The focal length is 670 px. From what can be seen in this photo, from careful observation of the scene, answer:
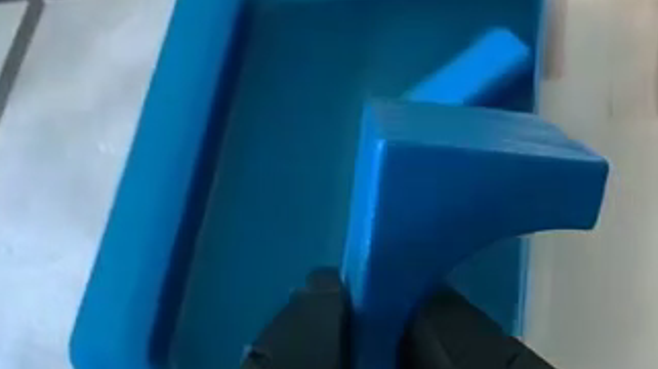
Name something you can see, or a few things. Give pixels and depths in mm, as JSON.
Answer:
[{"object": "blue bin", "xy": [267, 160], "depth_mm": 363}, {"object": "blue block", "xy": [470, 191], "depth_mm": 88}]

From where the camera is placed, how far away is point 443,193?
88mm

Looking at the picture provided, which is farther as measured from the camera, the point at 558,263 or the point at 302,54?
the point at 302,54

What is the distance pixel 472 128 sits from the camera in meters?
0.102

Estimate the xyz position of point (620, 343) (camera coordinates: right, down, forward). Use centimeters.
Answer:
(11.7, 6.4, 26.9)

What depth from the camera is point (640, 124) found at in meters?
0.303

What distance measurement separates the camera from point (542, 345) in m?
0.280

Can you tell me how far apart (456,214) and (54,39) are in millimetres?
1922

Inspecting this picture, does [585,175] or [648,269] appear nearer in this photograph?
[585,175]

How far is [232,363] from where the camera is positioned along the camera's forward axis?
32.1cm

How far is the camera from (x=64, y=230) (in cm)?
149.7

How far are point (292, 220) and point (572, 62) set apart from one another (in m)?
0.160

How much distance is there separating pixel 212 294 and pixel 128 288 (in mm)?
46

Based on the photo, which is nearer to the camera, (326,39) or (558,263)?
(558,263)

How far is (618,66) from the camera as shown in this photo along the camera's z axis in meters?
0.318

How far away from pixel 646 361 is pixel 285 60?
24.1 cm

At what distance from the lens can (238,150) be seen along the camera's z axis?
371 mm

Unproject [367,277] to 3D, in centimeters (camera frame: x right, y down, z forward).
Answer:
(0.5, 1.3, 9.0)
